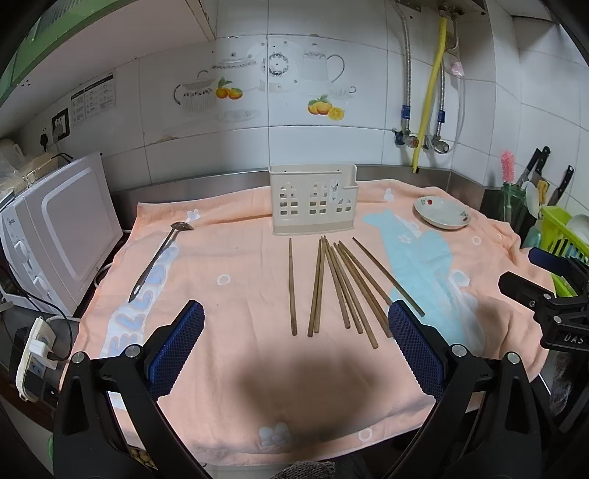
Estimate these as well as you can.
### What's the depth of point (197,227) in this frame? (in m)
0.520

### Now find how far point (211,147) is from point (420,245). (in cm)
55.9

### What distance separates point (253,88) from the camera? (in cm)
45.1

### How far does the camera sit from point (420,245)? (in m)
0.470

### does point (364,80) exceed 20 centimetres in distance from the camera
yes

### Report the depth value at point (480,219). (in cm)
49.2

